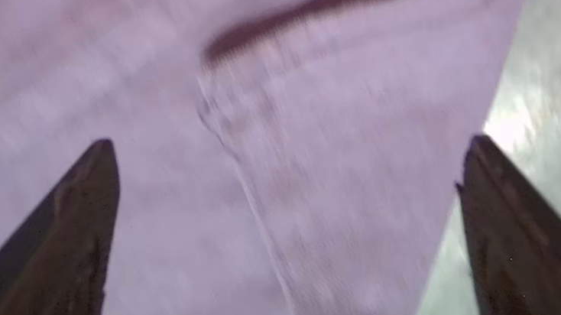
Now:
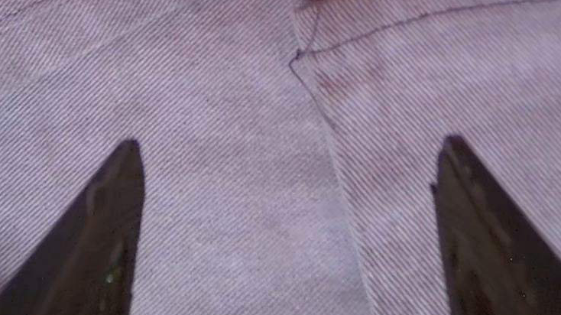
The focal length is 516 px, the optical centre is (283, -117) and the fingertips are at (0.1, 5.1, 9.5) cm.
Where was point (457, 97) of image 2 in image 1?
[332, 119]
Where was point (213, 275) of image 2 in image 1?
[166, 293]
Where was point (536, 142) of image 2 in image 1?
[393, 143]
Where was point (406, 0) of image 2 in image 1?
[281, 51]
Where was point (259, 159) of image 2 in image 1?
[190, 193]
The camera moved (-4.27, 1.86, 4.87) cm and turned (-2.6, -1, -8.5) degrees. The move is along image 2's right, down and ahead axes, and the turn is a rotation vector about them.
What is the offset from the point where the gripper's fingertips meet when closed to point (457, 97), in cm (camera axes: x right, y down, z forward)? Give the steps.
Match in image 1: (332, 119)
Lens distortion: small
With the camera's turn undone = (332, 119) rotated by (2.6, 1, 8.5) degrees = (307, 97)
Parallax in x = 307 − 457 = -150 px
Pixels from centre = 307 − 283 = 24 px
Depth = (focal length × move right − pixels from centre × move ahead) ÷ parallax = (516 × (-4.27) − 24 × 4.87) ÷ (-150) = (-2203.32 − 116.88) ÷ (-150) = -2320.2 ÷ (-150) = 15.5 cm
Right of the camera ≈ 5.2 cm
Down from the camera ≈ 6.0 cm
Offset = (right, down, depth) − fingertips = (5.2, 6.0, 15.5) − (0.1, 5.1, 9.5) = (5.1, 0.9, 6.0) cm
Would closing now pinch that exact spot? no
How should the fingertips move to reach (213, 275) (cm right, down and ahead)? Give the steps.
Match in image 1: (166, 293)
Lens distortion: small
With the camera's turn undone = (166, 293) rotated by (2.6, 1, 8.5) degrees = (124, 234)
Parallax in x = 124 − 213 = -89 px
Pixels from centre = 124 − 283 = -159 px
Depth = (focal length × move right − pixels from centre × move ahead) ÷ parallax = (516 × (-4.27) − (-159) × 4.87) ÷ (-89) = (-2203.32 − (-774.33)) ÷ (-89) = -1428.99 ÷ (-89) = 16.1 cm
Right of the camera ≈ -2.2 cm
Down from the camera ≈ 11.4 cm
Offset = (right, down, depth) − fingertips = (-2.2, 11.4, 16.1) − (0.1, 5.1, 9.5) = (-2.3, 6.3, 6.6) cm
Would closing now pinch that exact spot? no
